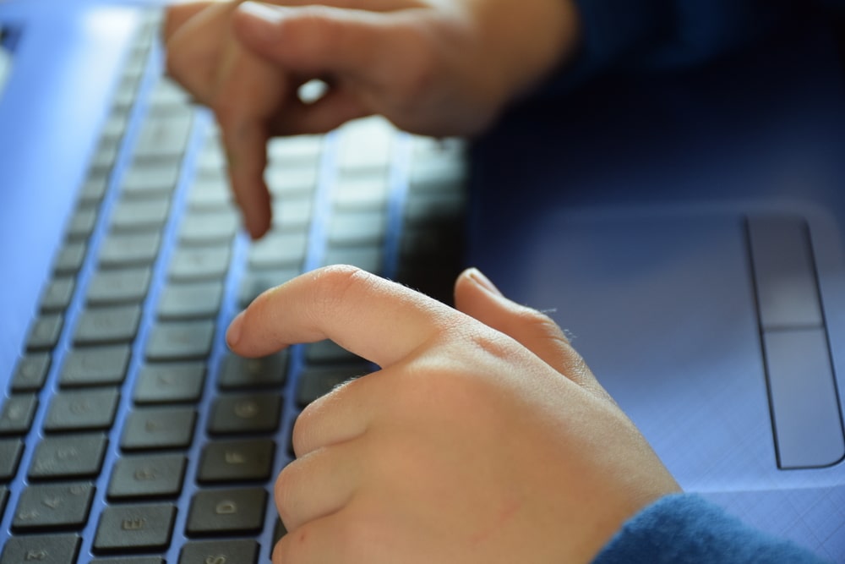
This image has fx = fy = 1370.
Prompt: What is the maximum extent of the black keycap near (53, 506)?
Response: 0.015 m

